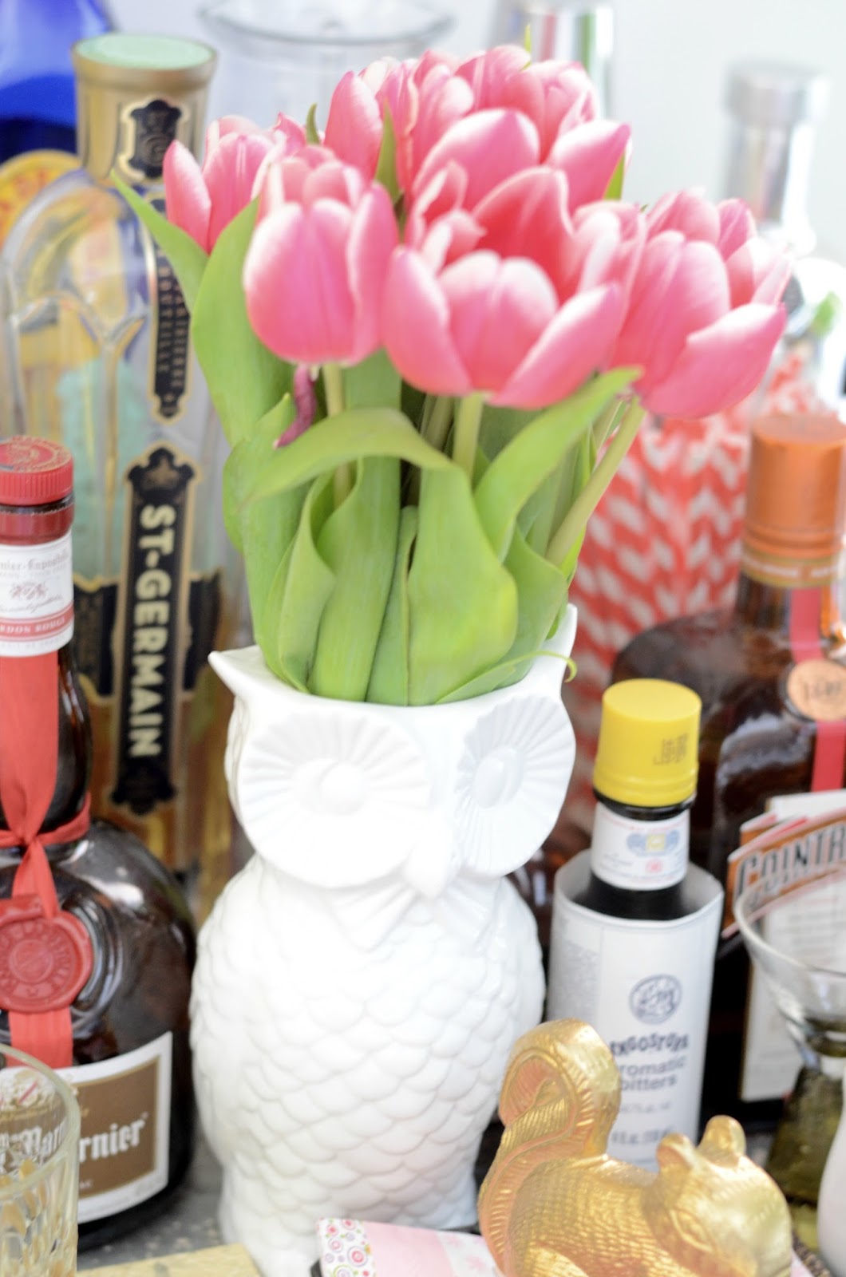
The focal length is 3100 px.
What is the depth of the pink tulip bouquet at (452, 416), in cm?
76.9
